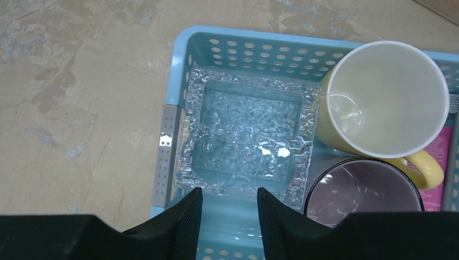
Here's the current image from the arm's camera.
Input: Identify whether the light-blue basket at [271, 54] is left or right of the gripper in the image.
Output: Right
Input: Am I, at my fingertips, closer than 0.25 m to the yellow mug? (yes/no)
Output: Yes
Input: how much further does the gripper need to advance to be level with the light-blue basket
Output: 0.116 m
